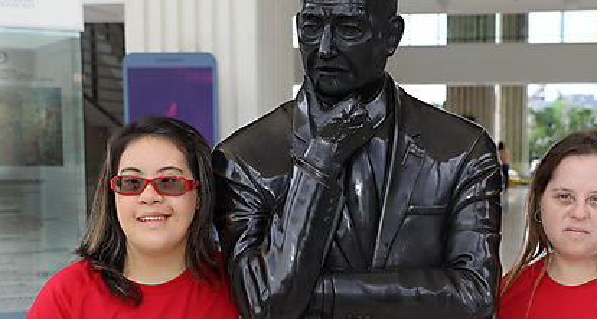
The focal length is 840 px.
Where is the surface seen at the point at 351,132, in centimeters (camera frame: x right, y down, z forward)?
(10, -5, 157)

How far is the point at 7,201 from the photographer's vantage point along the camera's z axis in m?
5.15

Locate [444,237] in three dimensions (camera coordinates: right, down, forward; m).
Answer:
(0.30, 0.16, 1.68)

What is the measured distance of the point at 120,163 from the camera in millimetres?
1847

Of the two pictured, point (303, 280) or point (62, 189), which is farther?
point (62, 189)

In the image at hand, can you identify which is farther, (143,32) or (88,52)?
(88,52)

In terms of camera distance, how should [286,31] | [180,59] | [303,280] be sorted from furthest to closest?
[286,31]
[180,59]
[303,280]

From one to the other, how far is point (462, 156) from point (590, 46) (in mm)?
16177

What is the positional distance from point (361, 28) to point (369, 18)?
3 cm

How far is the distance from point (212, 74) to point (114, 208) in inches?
179

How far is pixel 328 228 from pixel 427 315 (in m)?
0.25

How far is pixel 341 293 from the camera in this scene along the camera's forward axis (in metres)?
1.56

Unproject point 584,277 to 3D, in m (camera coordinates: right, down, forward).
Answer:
(0.66, 0.27, 1.88)

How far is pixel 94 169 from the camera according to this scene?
1304 cm

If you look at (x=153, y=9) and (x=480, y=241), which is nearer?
(x=480, y=241)

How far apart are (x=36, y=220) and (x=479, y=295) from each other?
4.10 m

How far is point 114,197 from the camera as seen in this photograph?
1.91 metres

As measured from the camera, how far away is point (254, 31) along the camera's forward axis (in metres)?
6.53

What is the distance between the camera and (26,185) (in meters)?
5.18

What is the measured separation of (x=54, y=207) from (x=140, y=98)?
151 cm

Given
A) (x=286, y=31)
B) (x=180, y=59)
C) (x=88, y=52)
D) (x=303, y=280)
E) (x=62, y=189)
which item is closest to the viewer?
(x=303, y=280)

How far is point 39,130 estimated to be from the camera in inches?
205

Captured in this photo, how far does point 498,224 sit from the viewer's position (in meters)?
1.69
